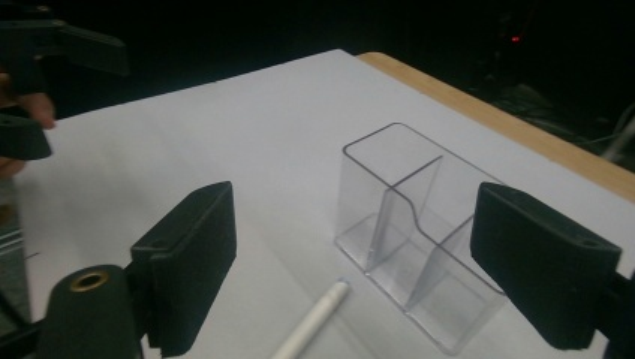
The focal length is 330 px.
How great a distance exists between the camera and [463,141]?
0.413 m

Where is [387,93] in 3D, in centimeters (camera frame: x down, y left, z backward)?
(-13.1, -10.7, -49.7)

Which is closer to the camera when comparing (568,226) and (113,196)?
(568,226)

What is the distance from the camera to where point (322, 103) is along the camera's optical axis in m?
0.467

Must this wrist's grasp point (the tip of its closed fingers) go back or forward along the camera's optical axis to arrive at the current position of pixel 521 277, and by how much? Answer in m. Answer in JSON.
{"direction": "back", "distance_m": 0.034}

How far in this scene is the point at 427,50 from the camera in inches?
60.12

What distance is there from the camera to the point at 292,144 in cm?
39.3

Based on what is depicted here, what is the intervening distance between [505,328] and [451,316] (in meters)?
0.070

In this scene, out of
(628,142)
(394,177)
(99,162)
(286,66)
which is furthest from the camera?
(628,142)

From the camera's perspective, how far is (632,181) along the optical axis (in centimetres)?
39.5

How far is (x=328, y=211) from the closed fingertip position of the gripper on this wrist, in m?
0.207

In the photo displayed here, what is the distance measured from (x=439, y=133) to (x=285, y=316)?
1.000ft

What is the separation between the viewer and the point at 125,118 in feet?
1.354

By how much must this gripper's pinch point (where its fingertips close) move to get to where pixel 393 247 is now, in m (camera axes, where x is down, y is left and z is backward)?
(0.040, -0.042, -0.108)

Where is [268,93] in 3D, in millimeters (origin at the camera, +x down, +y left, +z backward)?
(-127, 72, -481)

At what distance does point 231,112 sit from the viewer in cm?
43.7

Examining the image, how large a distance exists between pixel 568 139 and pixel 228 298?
1821mm

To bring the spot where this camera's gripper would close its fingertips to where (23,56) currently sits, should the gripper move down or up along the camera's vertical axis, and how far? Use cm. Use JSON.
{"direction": "up", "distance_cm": 9.0}

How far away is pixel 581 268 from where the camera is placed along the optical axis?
0.205ft

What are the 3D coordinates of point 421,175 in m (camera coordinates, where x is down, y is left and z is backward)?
(-0.002, -0.073, -0.229)

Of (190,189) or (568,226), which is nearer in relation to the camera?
(568,226)

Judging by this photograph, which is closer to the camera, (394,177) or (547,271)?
(547,271)

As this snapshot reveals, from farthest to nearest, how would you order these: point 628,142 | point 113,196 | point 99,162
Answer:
point 628,142 → point 99,162 → point 113,196

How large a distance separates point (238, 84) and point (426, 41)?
1.269 m

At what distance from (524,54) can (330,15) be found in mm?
1250

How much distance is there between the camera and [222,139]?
0.392m

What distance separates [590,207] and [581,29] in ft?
5.243
